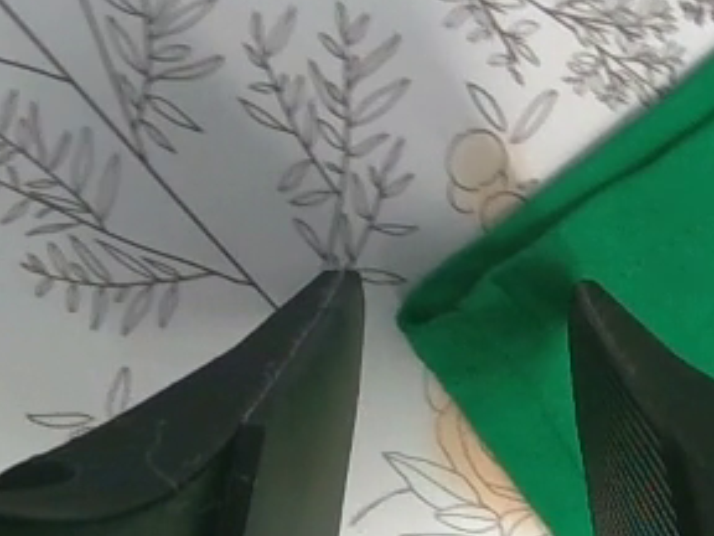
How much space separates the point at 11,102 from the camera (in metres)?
0.140

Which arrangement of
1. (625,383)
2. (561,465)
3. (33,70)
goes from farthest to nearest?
(561,465) > (33,70) > (625,383)

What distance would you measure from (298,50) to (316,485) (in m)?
0.061

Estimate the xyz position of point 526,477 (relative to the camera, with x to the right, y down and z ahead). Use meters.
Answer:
(0.029, 0.035, 0.167)

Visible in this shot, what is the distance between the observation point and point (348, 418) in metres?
0.139

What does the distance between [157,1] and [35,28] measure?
17 millimetres

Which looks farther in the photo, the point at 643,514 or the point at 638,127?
the point at 638,127

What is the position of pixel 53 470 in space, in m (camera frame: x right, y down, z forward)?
(-0.024, 0.016, 0.081)

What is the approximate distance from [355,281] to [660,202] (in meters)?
0.049

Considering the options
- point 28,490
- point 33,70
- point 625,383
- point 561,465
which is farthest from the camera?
point 561,465

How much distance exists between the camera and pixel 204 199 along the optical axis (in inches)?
5.77

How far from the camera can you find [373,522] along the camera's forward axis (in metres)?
0.171

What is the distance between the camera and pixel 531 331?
6.08 inches

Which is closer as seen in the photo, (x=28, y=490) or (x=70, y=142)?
(x=28, y=490)

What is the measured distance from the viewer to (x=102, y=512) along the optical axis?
66 mm

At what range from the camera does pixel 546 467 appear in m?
0.165

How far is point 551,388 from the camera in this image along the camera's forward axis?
159 mm

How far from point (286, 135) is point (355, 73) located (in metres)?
0.014

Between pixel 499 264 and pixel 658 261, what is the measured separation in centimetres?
2.6

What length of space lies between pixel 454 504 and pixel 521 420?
0.81 inches

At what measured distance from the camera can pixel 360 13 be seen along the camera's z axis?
136mm

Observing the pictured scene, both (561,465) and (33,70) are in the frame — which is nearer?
(33,70)

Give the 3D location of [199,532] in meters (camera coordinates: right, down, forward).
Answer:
(-0.011, 0.018, 0.070)
